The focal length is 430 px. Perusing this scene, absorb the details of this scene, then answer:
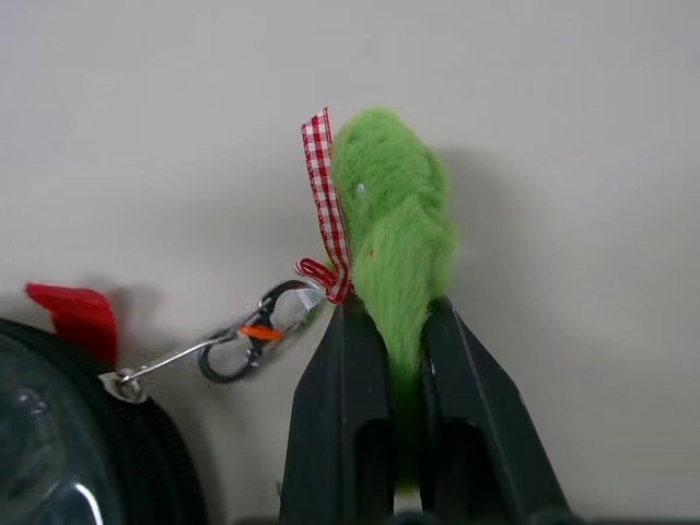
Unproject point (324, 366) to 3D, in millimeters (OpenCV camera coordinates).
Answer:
(-3, 16, 67)

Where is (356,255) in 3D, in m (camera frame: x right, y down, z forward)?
(0.002, -0.001, 0.086)

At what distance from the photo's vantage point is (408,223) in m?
0.077

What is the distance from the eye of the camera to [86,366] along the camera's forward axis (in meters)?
0.104

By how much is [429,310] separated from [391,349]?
0.034 ft

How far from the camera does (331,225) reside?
98mm

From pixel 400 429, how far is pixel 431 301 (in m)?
0.022

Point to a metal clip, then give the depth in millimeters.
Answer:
(246, 334), 111 millimeters

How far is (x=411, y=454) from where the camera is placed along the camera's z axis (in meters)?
0.067

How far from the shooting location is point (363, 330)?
0.232 ft

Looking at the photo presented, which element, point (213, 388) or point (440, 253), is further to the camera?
point (213, 388)

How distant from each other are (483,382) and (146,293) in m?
0.097

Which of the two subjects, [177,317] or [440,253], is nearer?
[440,253]

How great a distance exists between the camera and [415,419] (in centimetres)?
6.7

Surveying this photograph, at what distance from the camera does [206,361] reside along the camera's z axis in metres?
0.112

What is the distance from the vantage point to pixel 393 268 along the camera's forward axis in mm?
74

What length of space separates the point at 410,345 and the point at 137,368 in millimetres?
83
